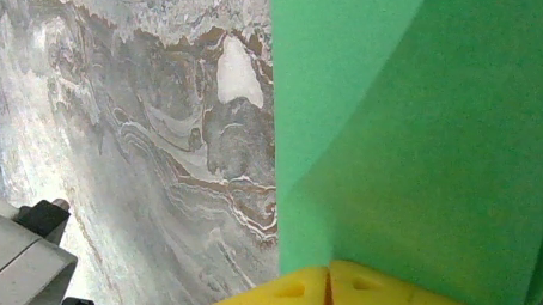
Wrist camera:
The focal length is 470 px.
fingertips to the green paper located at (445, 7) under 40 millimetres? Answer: No
